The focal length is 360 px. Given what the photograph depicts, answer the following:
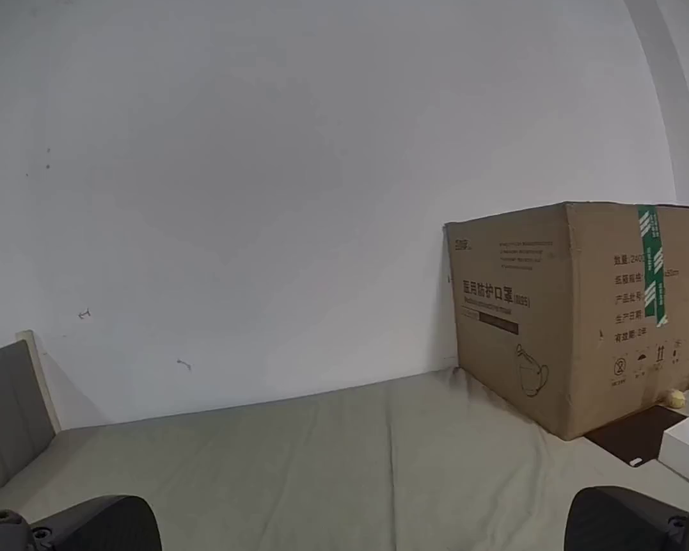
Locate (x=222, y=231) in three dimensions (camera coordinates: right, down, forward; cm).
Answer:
(-37.9, -14.2, 110.2)

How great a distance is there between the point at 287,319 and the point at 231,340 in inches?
7.60

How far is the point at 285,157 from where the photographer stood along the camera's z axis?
3.662 feet

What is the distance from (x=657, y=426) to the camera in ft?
1.839

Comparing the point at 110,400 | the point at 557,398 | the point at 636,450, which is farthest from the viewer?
the point at 110,400

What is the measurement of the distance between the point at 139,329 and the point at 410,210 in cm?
97.0

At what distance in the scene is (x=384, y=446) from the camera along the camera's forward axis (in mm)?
747

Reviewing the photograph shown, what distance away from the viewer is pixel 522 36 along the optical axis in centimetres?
117.5

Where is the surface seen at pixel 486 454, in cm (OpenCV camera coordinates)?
(29.0, 35.7, 64.0)

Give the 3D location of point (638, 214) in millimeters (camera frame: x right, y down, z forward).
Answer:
(637, -156, 623)

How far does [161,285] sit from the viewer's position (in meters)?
1.079

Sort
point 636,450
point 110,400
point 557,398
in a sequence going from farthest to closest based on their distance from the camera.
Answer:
point 110,400
point 557,398
point 636,450

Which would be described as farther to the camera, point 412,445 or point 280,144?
point 280,144

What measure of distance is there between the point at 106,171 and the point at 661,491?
1.651 metres

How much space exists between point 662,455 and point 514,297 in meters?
0.505

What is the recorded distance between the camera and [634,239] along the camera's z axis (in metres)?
0.622

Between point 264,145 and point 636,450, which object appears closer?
point 636,450

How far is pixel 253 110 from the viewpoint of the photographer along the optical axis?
109.8 centimetres

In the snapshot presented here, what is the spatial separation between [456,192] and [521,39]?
764mm

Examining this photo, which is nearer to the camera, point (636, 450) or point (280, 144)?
point (636, 450)

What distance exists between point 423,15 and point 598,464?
1484 mm

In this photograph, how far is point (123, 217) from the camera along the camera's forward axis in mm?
1055

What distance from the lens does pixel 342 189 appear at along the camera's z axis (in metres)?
1.142
